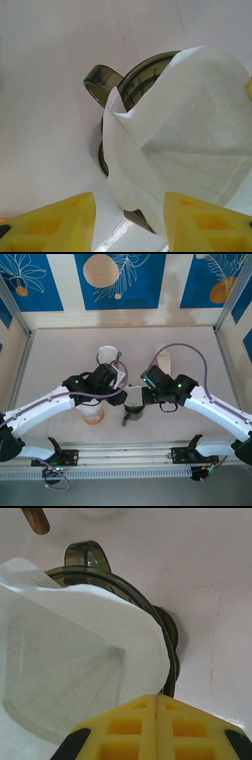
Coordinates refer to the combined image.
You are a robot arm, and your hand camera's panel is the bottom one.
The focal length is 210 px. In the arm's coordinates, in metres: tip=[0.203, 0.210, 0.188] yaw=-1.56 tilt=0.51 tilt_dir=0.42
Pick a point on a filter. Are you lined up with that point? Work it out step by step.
Filter: pixel (63, 651)
Where the gripper would land: (186, 656)
Gap right in the image ≈ -0.064 m
Gap up in the image ≈ 0.019 m
Image right, in the arm's axes = (cos(yaw), sin(yaw)) = (cos(-1.56), sin(-1.56)) = (0.011, -1.000)
Image up, in the arm's axes = (-sin(yaw), cos(yaw)) = (1.000, 0.011)
Move = gap right · image right + gap up · image up = -0.064 · (0.011, -1.000) + 0.019 · (1.000, 0.011) = (0.018, 0.064) m
Target = tip + move = (0.203, 0.210) + (0.018, 0.064) = (0.221, 0.274) m
Length of the move = √(0.018² + 0.064²) = 0.066 m
Lined up (within 0.02 m)? 0.066 ≥ 0.02, so no
